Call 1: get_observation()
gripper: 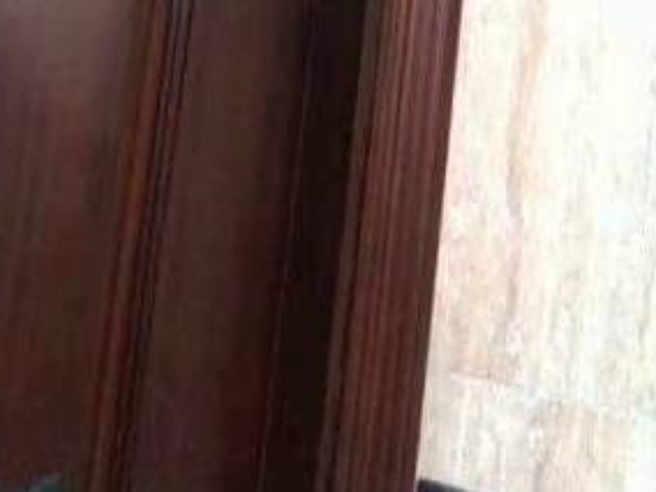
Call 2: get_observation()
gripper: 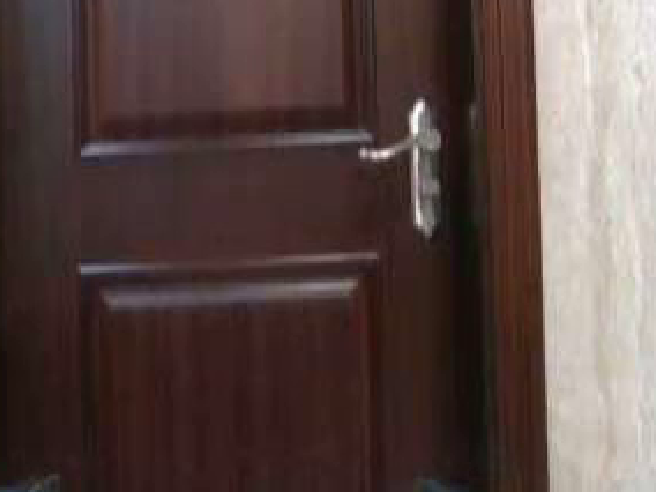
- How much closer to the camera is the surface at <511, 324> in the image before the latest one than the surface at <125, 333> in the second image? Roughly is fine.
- 0.40 m
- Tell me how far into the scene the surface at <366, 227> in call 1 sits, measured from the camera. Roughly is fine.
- 0.60 m
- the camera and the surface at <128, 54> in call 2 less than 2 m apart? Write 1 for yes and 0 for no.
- 1
